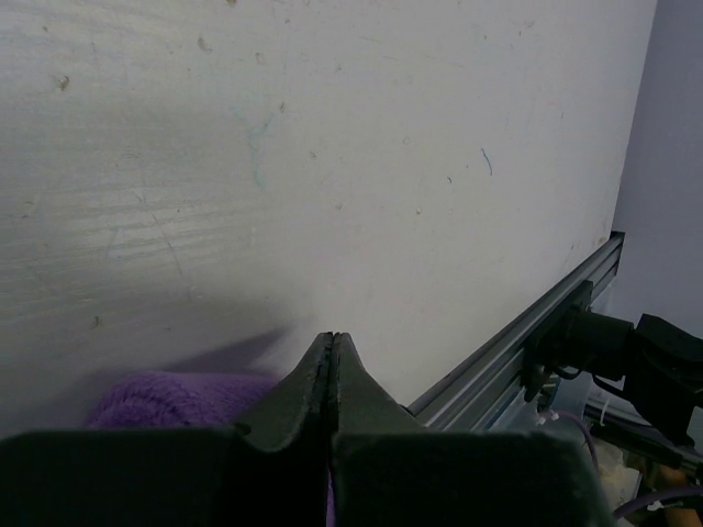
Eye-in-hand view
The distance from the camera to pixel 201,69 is 0.11 meters.
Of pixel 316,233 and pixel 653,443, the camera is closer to pixel 316,233.
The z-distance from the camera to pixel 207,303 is 0.13 meters.
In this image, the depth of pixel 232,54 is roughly 0.12 meters.
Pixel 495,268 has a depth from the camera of 0.30 meters.
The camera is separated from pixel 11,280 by 0.09 meters.
